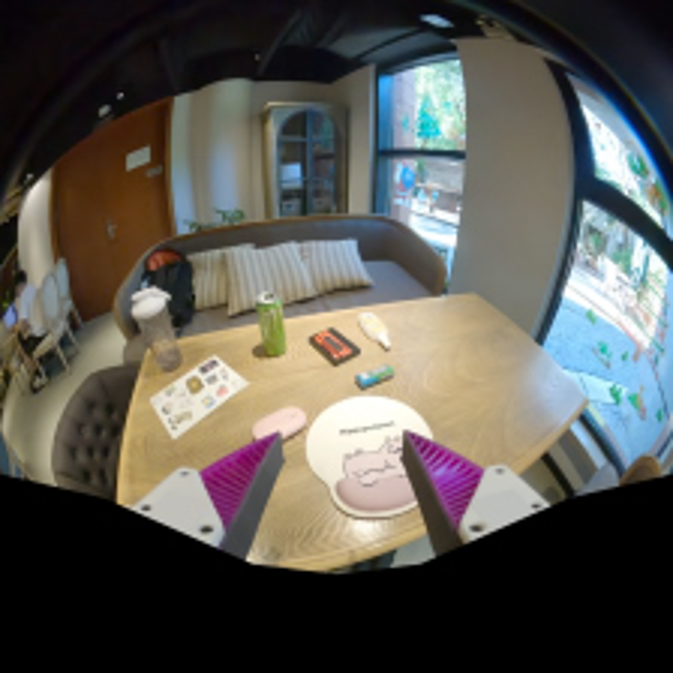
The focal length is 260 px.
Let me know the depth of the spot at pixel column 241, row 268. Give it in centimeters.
129.7 cm

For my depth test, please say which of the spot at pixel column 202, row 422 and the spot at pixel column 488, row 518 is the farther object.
The spot at pixel column 202, row 422

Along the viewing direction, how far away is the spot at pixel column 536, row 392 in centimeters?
50.6 cm

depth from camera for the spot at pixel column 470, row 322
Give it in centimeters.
75.6 cm

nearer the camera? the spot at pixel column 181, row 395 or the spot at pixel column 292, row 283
The spot at pixel column 181, row 395

